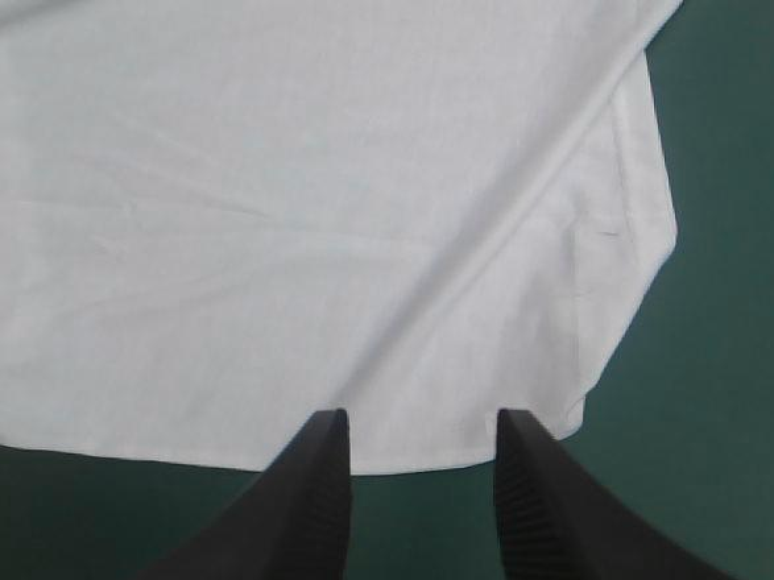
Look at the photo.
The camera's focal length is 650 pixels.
* **jaw tips to the T-shirt seen at 321,198 forward along the tool axis (centimetres):** 25.6
* **left/right shift for the T-shirt seen at 321,198 (centimetres; use signs: + is right):** -5.2
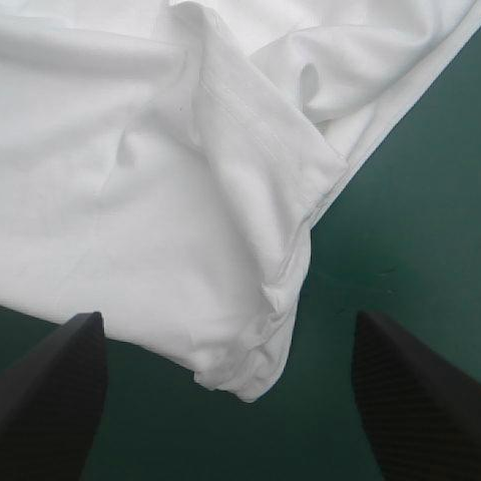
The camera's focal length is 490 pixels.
* **jaw tips to the T-shirt seen at 101,170 forward along the tool axis (centimetres):** 17.0
* **left/right shift for the T-shirt seen at 101,170 (centimetres; use signs: + is right):** -7.0
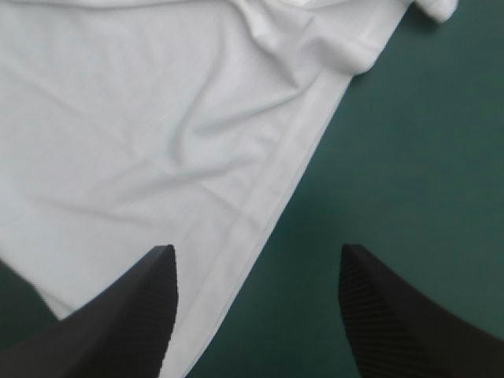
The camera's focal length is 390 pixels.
* **jaw tips to the T-shirt seen at 141,150 forward along the tool axis (centimetres):** 17.9
* **left/right shift for the T-shirt seen at 141,150 (centimetres; positive means right):** -8.5
